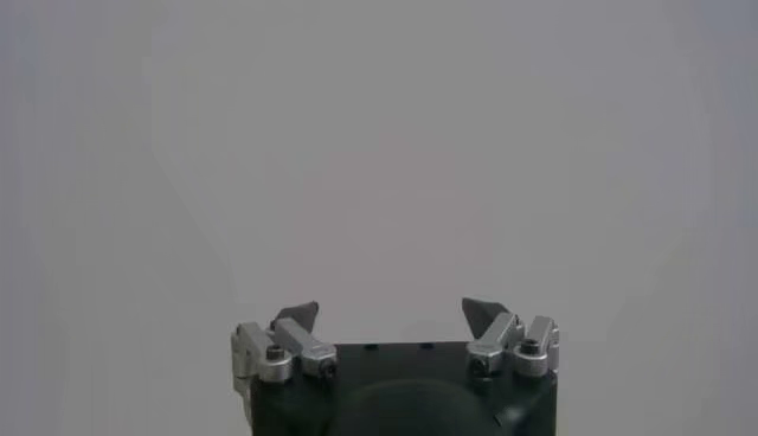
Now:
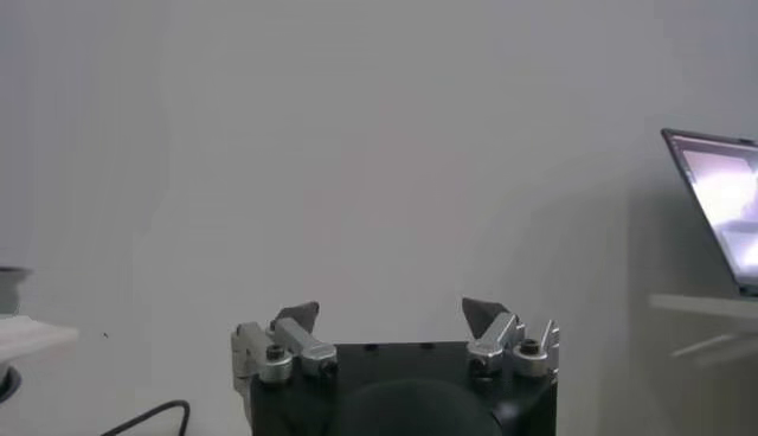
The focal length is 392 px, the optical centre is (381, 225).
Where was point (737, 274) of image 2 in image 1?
out of view
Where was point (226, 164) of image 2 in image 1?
[324, 324]
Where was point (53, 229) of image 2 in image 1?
[131, 384]
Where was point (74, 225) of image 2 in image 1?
[151, 382]
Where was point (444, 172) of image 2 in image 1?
[628, 363]
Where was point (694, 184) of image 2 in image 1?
out of view
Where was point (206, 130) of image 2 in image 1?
[305, 279]
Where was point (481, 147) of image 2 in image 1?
[690, 327]
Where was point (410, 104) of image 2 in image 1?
[573, 257]
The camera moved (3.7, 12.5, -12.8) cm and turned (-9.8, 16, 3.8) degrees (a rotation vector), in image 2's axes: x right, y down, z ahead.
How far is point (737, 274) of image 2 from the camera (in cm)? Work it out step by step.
Same point in image 1: out of view, so can't triangulate
Depth by eye ~ 44.6 cm
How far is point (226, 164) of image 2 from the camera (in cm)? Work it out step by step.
Same point in image 1: (324, 324)
Lens distortion: small
With the camera's turn undone = (324, 324) rotated by (9.8, -16, -3.8) degrees = (213, 267)
Parallax in y = 267 - 164 = 103 px
Pixels from centre = 267 - 225 = 42 px
Depth = (focal length * move down - pixels from centre * move ahead) / parallax = (392 * 12.5 - 42 * (-12.8)) / 103 = (4900 - (-537.6)) / 103 = 5437.6 / 103 = 52.8 cm
